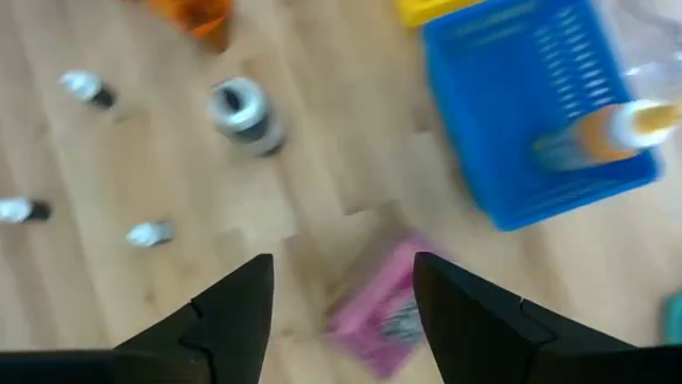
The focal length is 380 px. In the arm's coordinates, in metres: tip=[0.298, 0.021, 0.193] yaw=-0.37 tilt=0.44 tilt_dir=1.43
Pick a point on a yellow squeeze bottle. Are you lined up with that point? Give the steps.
Yellow squeeze bottle: pixel (628, 127)
Spot straight below the gripper: (356, 249)
Error right in the picture ≈ 0.153 m
Error up in the picture ≈ 0.071 m
Picture right, in the arm's axes = (cos(yaw), sin(yaw)) = (cos(-0.37), sin(-0.37)) = (0.932, -0.362)
Picture up, in the arm's axes = (-sin(yaw), cos(yaw)) = (0.362, 0.932)
Move = error right · picture right + error up · picture up = 0.153 · (0.932, -0.362) + 0.071 · (0.362, 0.932) = (0.168, 0.011) m
Target = tip + move = (0.298, 0.021) + (0.168, 0.011) = (0.466, 0.032) m
Length of the move = √(0.168² + 0.011²) = 0.168 m
Lined up (within 0.02 m)? 0.168 ≥ 0.02, so no
